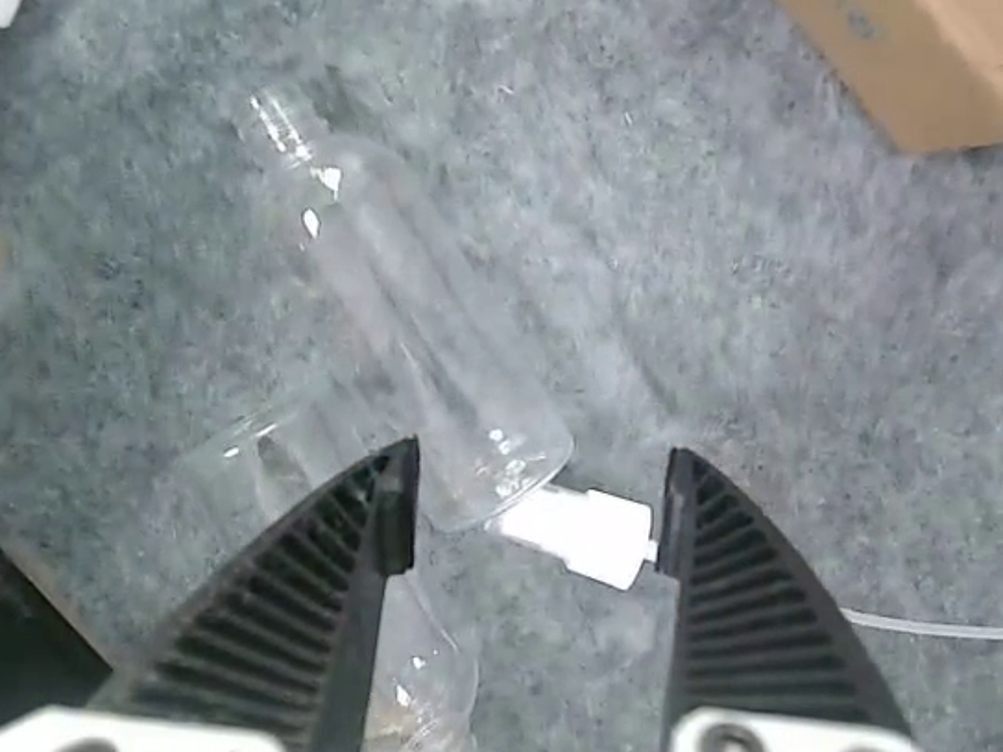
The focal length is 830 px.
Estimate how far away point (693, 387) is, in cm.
23.3
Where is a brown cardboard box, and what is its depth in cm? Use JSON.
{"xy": [942, 0], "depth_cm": 17.4}
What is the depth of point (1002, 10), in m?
0.228
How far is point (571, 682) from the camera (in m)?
0.240
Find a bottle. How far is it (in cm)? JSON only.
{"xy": [342, 200], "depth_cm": 22.3}
